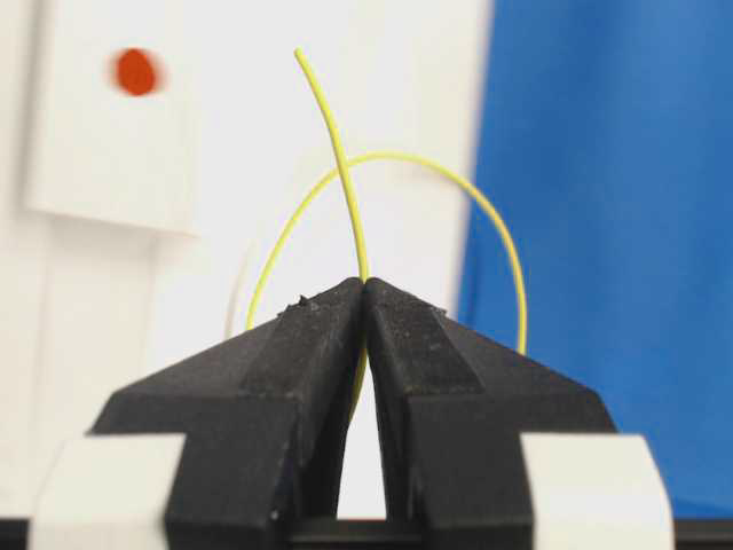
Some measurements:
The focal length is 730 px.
<question>Of the two, point column 176, row 517 and point column 34, row 213, which one is farther back?</question>
<answer>point column 34, row 213</answer>
<question>How much farther than point column 415, row 361 is point column 286, row 36 from the camera? No need to be exact.</question>
<answer>about 167 millimetres</answer>
<question>Report the point-to-point distance between point column 286, row 36 and point column 176, row 517. No need to be exact.</question>
<answer>about 225 millimetres</answer>
<question>Ranking point column 676, row 473 and point column 63, row 502 by distance from the camera, which comes out farther?</question>
<answer>point column 676, row 473</answer>
<question>What is the depth value of point column 709, row 330? No need to be exact.</question>
<answer>about 279 millimetres</answer>
<question>How far is point column 34, row 213 to point column 415, row 361? No need to be exact.</question>
<answer>about 199 millimetres</answer>
<question>Between point column 63, row 502 and point column 709, row 330, how far is it? No need to be exact.</question>
<answer>about 270 millimetres</answer>
